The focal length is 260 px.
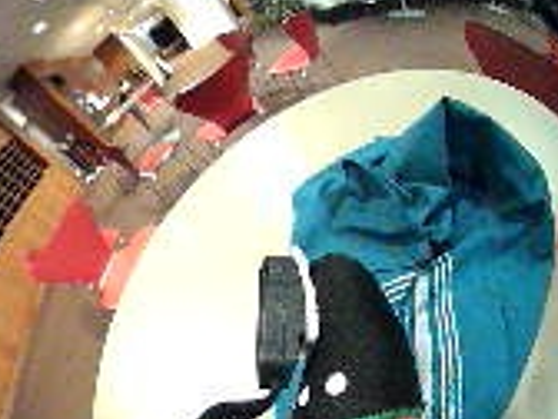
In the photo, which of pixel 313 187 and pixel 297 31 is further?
pixel 297 31

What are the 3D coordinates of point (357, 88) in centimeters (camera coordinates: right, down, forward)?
(17.4, -25.5, 54.2)

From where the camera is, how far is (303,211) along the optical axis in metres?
0.376

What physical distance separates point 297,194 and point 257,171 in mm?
133

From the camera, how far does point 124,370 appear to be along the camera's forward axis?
0.316 meters

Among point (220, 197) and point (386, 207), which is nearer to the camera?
point (386, 207)

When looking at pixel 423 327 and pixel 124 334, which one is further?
pixel 124 334

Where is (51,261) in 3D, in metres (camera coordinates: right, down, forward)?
(-1.123, 0.223, 0.937)

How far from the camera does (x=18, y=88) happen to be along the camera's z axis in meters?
2.908

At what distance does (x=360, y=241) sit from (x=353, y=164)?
0.314 ft

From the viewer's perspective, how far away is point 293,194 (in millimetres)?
415

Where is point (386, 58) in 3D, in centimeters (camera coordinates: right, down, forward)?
(104.0, -136.2, 220.9)

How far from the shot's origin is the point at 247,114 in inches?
61.26

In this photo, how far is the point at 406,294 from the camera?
24.8cm

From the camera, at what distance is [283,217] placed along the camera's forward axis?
0.402 m

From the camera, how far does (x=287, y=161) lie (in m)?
0.487

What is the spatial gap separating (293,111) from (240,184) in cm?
22.6

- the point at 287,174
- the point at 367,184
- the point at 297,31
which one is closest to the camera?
the point at 367,184

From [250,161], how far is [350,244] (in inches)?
11.94

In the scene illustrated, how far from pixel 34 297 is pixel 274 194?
136.26 inches

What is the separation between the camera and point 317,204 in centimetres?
36.8

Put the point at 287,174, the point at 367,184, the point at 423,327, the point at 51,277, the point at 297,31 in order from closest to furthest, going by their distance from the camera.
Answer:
the point at 423,327
the point at 367,184
the point at 287,174
the point at 51,277
the point at 297,31

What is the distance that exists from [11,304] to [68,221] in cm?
218.5
